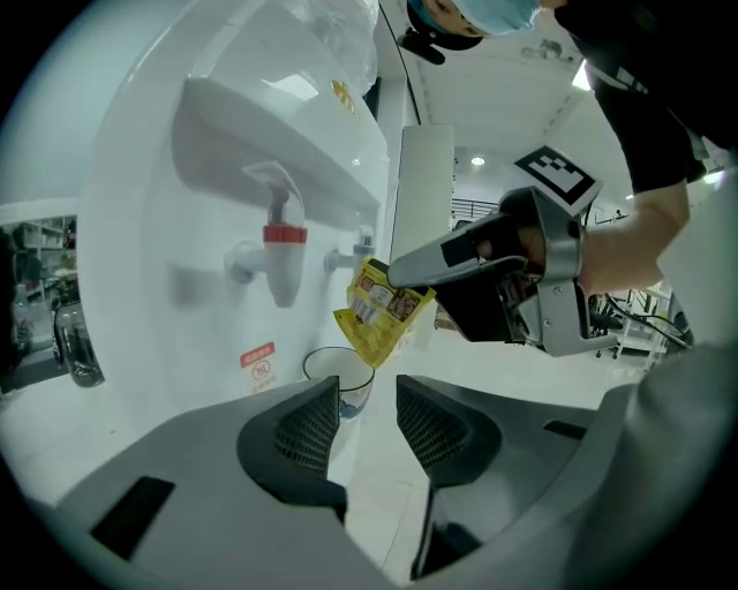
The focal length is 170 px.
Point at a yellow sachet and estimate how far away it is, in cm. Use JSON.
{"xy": [377, 311], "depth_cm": 14.7}
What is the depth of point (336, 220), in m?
0.180
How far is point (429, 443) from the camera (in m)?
0.066
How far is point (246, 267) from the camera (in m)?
0.097
